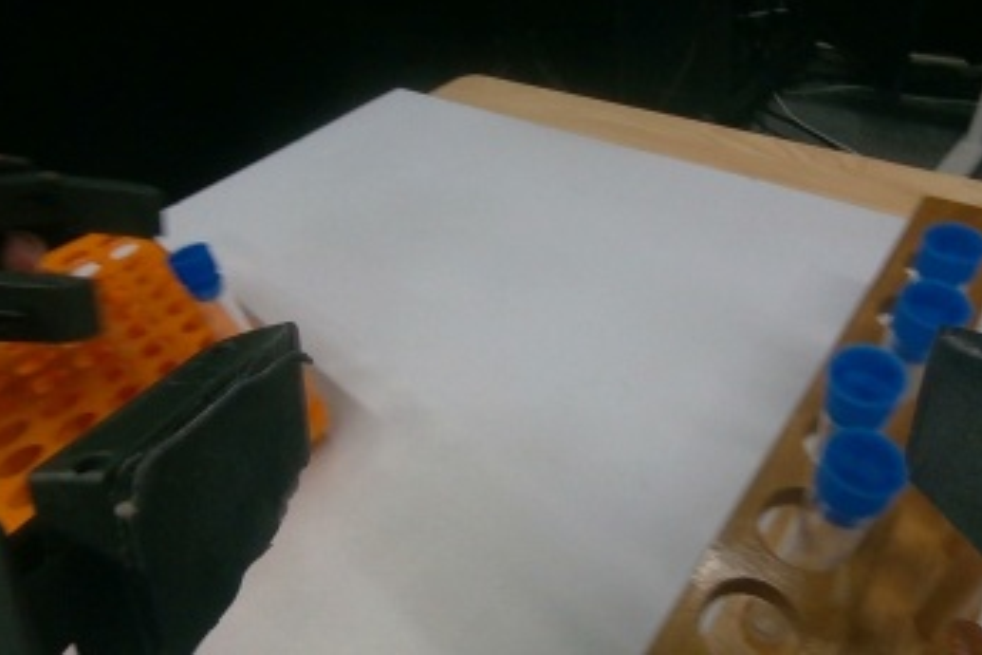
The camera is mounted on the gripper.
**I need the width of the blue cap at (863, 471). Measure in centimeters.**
2.0 cm.

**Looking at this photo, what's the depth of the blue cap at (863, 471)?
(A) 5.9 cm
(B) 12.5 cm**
(B)

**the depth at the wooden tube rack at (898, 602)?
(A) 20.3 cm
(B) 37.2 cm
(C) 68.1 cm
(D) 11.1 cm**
(A)

